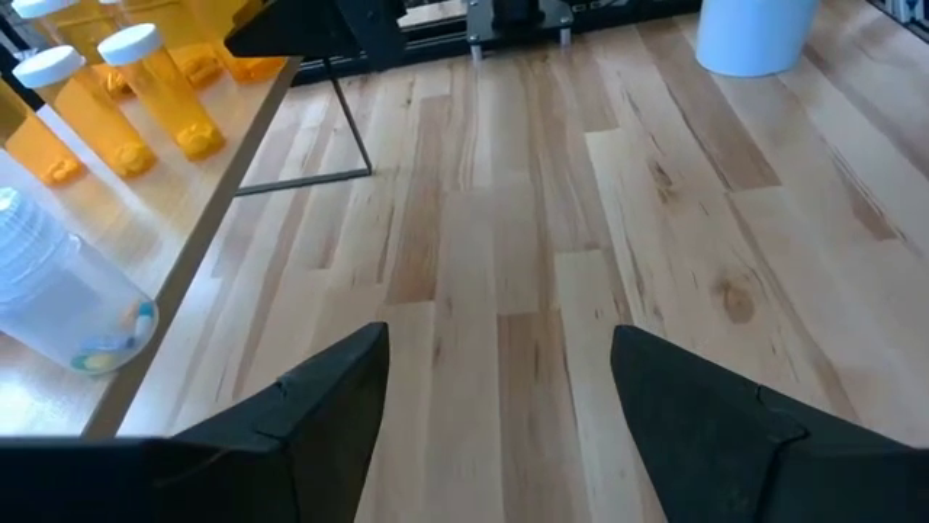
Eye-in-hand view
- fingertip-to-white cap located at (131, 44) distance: 8.8 inches
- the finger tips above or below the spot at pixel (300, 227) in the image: below
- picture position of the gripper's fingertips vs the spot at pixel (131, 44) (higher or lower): lower
